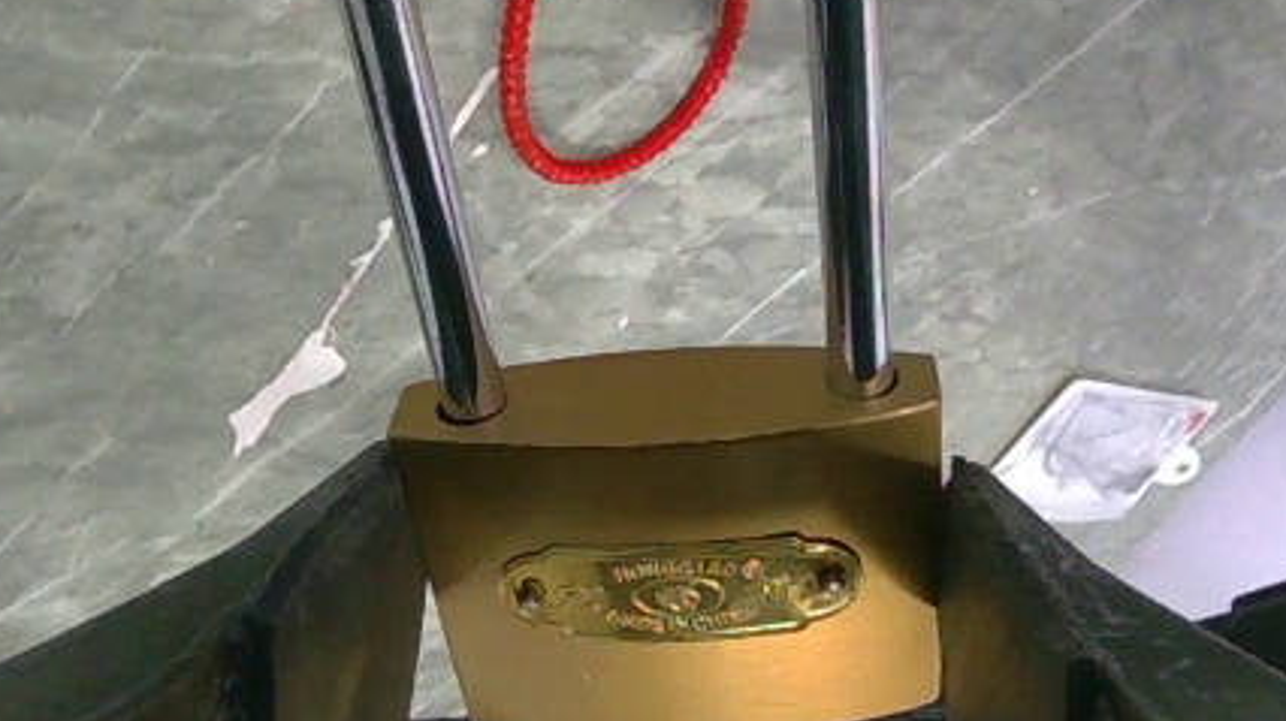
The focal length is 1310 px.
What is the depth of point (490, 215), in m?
0.298
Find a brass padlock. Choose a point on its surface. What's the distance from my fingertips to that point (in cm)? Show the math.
Where the fingertips would meet: pixel (691, 478), depth: about 14.9 cm
Brass padlock: pixel (671, 499), depth: about 13.2 cm
Ahead = object depth - fingertip depth = 13.2 - 14.9 = -1.7 cm
Right of the fingertips: about -0.1 cm
Down from the fingertips: about 0.0 cm
Distance = sqrt(ahead^2 + right^2 + down^2) = sqrt((-1.7)^2 + (-0.1)^2 + 0.0^2) = 1.7 cm
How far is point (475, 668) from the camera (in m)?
0.147
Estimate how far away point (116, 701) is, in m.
0.078
